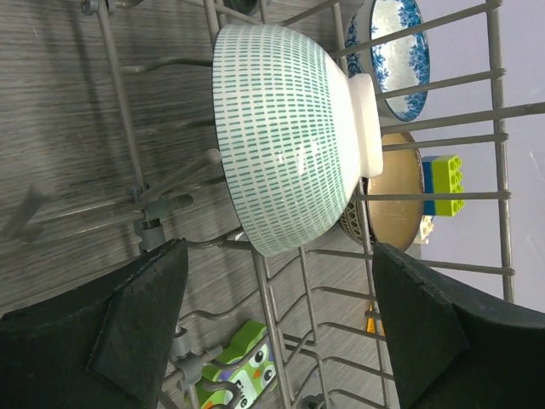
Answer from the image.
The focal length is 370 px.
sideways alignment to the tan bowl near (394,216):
Right: 11 cm.
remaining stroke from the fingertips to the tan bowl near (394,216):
14 cm.
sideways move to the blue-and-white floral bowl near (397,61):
Right: 12 cm.
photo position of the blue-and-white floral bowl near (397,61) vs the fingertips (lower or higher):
Higher.
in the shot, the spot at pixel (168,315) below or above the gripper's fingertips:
Below.
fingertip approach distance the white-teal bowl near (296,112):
3 cm.
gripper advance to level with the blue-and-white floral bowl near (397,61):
27 cm.
